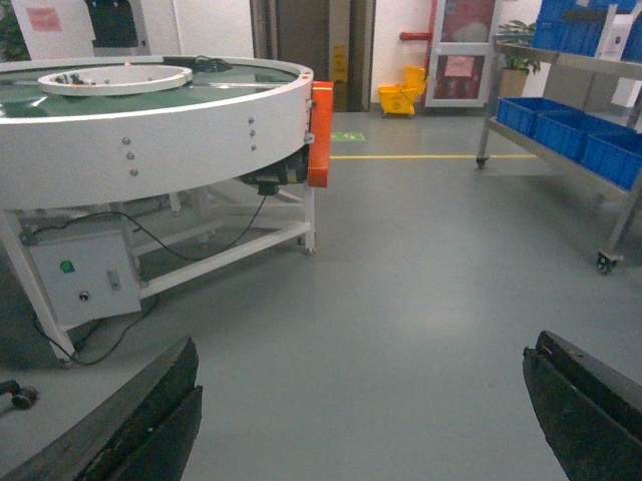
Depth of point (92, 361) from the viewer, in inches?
55.8 in.
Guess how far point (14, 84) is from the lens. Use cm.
166.2 cm.
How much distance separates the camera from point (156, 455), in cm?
7.9 cm.
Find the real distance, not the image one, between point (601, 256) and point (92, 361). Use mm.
2197 mm.
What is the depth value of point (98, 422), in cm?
7.1 cm.
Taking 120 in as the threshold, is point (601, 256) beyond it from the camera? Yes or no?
No.
